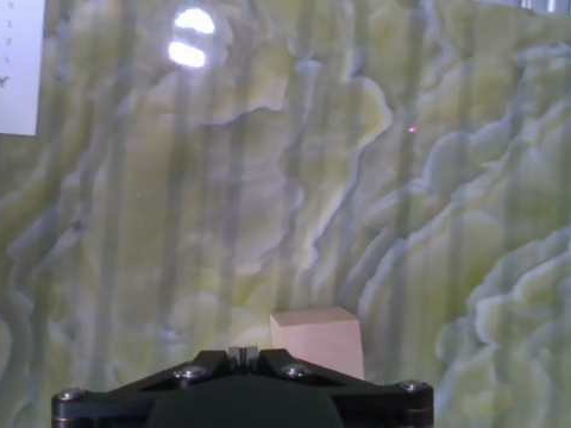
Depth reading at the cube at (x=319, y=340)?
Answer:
32.2 cm
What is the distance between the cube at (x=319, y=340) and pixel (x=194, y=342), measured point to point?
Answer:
9.0 cm
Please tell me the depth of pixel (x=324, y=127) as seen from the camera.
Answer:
37.5 cm
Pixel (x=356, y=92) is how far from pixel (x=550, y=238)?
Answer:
17.5 cm
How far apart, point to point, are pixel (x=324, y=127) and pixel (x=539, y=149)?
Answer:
15.8 cm
